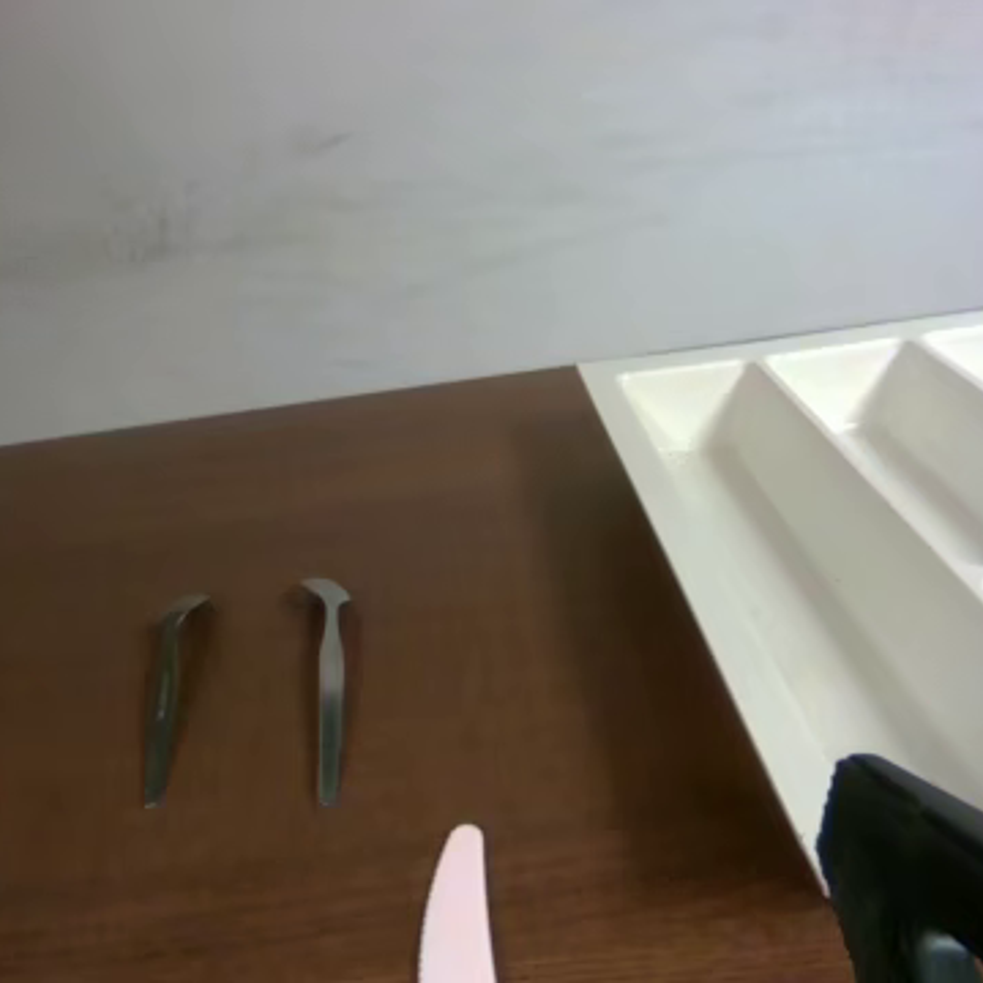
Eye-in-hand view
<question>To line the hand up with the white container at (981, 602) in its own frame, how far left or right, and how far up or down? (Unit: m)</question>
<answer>Right by 0.190 m, down by 0.088 m.</answer>
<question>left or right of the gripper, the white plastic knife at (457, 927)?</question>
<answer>Right.</answer>
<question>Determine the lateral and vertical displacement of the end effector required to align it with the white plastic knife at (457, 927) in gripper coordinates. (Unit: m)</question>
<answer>Right by 0.015 m, down by 0.162 m.</answer>
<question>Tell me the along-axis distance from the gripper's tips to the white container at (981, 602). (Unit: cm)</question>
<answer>About 17.6 cm.</answer>
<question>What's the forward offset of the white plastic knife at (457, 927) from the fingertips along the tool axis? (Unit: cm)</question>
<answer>About 11.1 cm.</answer>
